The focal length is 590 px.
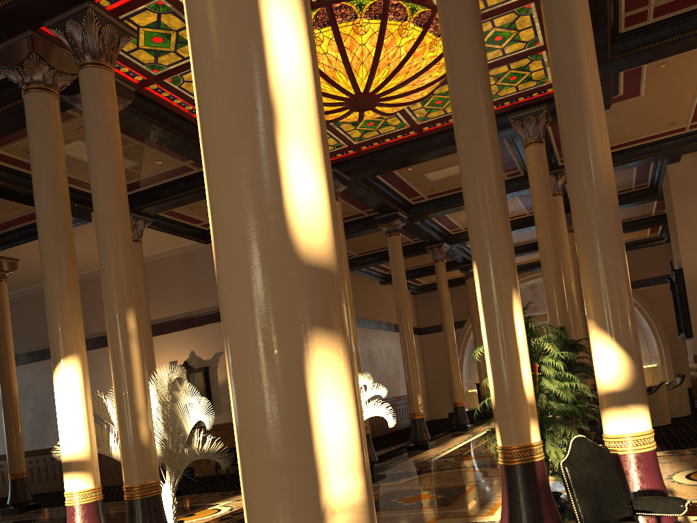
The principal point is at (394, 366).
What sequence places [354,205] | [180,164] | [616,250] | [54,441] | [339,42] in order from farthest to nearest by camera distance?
[54,441], [354,205], [180,164], [339,42], [616,250]

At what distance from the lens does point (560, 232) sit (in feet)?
43.5

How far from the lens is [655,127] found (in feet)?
40.7

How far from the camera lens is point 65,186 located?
21.7 ft

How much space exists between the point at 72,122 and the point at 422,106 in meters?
5.46

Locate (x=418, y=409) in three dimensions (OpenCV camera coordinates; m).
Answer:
(0.60, 1.04, 14.50)

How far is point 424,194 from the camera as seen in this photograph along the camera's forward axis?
14544 mm

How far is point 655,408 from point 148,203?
1113cm

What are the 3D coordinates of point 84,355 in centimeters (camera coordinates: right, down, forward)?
(-344, -12, 654)

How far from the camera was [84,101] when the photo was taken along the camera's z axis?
6.23m

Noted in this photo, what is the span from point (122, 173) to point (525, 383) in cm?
483

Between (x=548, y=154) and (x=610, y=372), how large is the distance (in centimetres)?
974

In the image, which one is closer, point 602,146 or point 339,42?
point 602,146

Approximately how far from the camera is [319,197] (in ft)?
5.12

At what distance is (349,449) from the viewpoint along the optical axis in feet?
5.00

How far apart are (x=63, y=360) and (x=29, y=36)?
3.49m

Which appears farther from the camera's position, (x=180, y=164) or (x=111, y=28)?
(x=180, y=164)

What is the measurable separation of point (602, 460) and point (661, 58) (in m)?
8.21

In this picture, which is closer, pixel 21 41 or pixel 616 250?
pixel 616 250

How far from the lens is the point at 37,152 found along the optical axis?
6.49 meters

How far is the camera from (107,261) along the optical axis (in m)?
6.14

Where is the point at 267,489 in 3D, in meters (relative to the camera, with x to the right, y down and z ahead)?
(-0.31, 0.31, 1.47)

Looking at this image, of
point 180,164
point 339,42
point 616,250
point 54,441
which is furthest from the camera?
point 54,441
